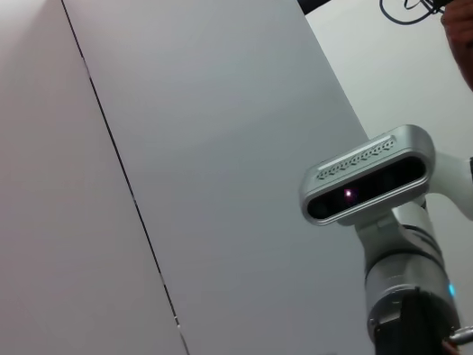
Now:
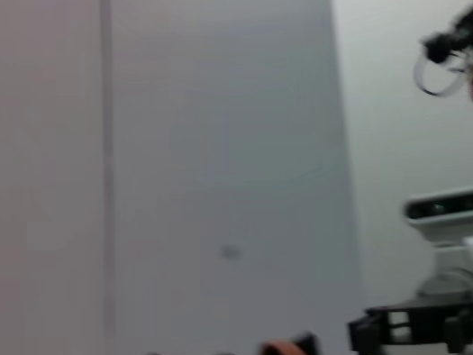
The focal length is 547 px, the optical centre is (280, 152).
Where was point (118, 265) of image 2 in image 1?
out of view
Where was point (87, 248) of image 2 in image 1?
out of view
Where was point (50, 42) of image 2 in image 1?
[54, 192]
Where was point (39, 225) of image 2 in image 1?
out of view
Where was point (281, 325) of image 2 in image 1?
out of view
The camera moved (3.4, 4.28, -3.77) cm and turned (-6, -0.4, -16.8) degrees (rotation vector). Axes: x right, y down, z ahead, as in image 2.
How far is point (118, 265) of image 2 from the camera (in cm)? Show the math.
Match in image 1: out of view, so can't triangulate
Depth ≈ 81.9 cm
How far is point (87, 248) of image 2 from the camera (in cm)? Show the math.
Match in image 1: out of view, so can't triangulate
Depth ≈ 80.4 cm
